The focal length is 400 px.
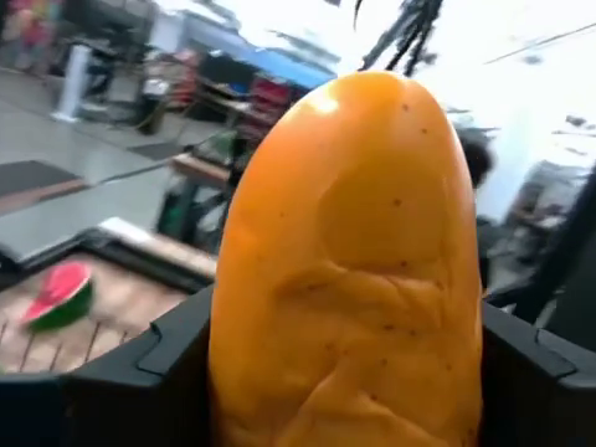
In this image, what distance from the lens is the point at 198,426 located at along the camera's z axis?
0.234 feet

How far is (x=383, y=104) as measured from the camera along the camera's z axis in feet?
0.24

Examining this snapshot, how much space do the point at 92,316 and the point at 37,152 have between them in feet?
12.54

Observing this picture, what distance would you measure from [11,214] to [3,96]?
330.2 centimetres

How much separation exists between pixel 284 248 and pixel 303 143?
0.065ft

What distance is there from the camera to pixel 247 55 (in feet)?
17.25

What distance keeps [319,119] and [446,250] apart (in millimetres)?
33

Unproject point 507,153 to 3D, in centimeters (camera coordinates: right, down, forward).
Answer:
(228.2, -76.6, 435.1)

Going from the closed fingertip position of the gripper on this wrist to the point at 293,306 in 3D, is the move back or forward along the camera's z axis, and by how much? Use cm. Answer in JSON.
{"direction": "back", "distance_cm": 4.2}

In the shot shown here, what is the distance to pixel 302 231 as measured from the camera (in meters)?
0.07

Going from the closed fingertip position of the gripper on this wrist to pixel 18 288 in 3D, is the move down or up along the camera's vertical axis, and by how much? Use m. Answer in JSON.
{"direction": "down", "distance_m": 0.067}

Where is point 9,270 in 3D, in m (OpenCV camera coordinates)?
(-0.386, 0.062, 0.534)

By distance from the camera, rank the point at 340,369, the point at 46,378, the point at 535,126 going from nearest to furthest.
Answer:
the point at 46,378
the point at 340,369
the point at 535,126

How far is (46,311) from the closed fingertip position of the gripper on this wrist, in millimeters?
503

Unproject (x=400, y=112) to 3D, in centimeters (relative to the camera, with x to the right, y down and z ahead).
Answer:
(1.9, -2.0, 7.3)

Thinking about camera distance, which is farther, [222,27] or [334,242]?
[222,27]

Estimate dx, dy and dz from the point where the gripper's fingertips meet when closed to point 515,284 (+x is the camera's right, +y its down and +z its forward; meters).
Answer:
(0.344, 0.080, 0.538)

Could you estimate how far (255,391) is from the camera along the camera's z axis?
0.07m

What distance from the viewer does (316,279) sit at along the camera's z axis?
68mm

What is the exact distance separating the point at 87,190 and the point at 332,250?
143.53 inches

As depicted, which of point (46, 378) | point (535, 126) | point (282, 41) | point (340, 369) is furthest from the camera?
point (282, 41)

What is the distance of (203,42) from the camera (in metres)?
5.25

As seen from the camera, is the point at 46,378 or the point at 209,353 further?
the point at 209,353

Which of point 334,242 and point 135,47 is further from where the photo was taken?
point 135,47

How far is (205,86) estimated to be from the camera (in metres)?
5.39

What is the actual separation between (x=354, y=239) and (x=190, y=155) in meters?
1.85

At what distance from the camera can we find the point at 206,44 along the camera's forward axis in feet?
17.22
